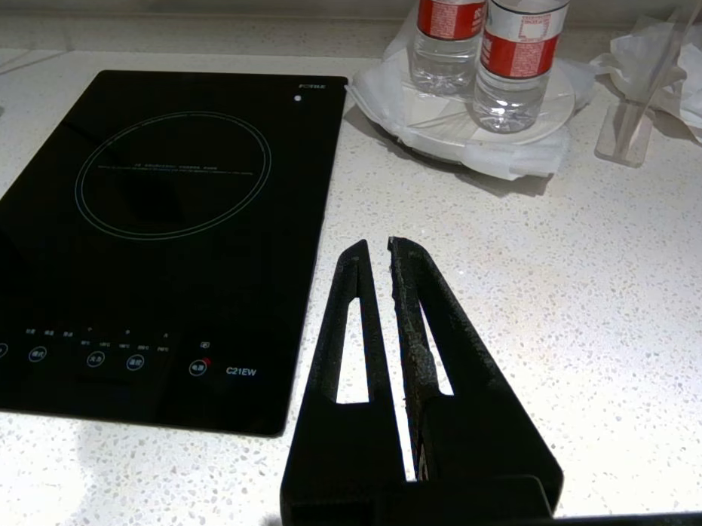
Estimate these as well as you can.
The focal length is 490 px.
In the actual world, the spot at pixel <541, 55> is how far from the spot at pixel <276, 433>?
about 348 millimetres
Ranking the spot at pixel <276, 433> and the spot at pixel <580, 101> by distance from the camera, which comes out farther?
the spot at pixel <580, 101>
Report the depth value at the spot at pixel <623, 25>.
about 549 millimetres
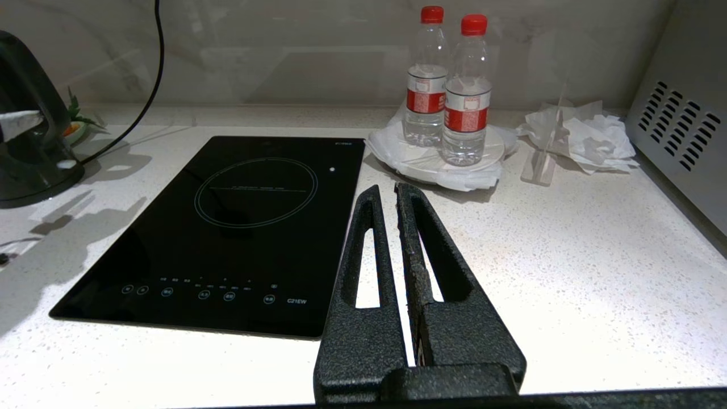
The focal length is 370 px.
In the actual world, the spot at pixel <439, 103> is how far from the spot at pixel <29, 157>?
about 608 millimetres
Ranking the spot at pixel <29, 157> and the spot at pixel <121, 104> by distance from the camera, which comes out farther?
the spot at pixel <121, 104>
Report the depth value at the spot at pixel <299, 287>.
about 406 millimetres
